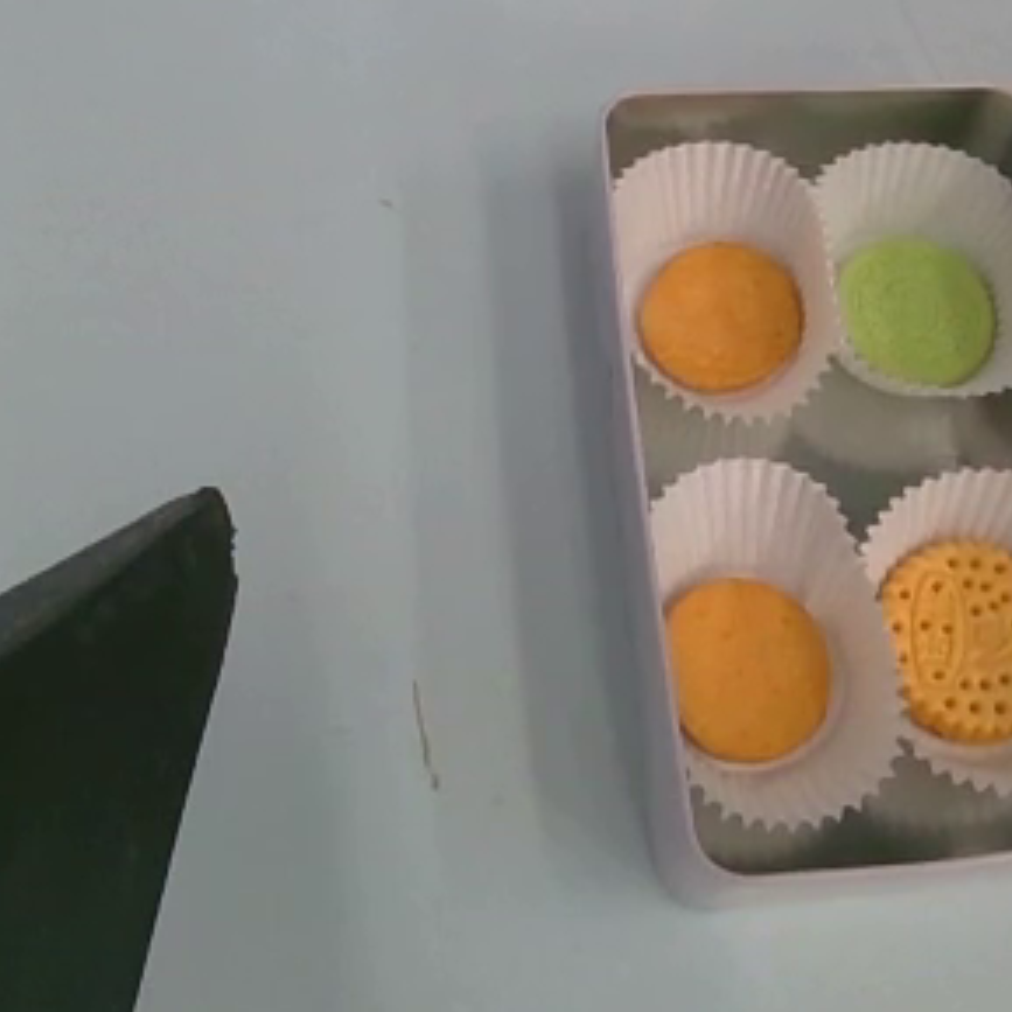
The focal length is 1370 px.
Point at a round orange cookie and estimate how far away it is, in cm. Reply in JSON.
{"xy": [961, 621], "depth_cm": 32.5}
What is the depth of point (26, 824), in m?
0.100
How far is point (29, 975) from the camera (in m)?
0.101
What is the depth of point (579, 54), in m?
0.408
